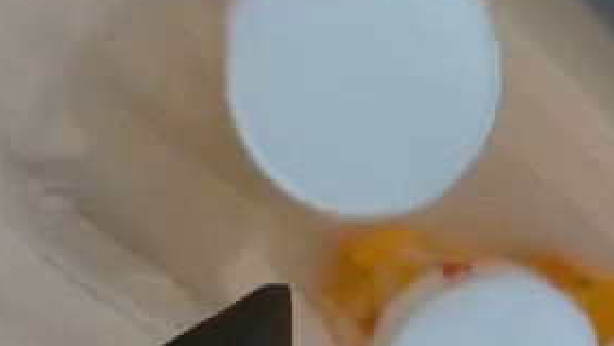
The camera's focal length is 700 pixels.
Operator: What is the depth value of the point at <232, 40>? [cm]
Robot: It's about 11.9 cm away.
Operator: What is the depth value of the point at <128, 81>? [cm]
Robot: It's about 18.4 cm away.
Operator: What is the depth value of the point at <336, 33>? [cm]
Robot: It's about 12.3 cm away.
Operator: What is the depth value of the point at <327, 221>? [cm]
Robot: It's about 19.5 cm away.
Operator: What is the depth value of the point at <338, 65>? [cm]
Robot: It's about 12.4 cm away.
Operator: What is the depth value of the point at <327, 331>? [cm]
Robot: It's about 19.7 cm away.
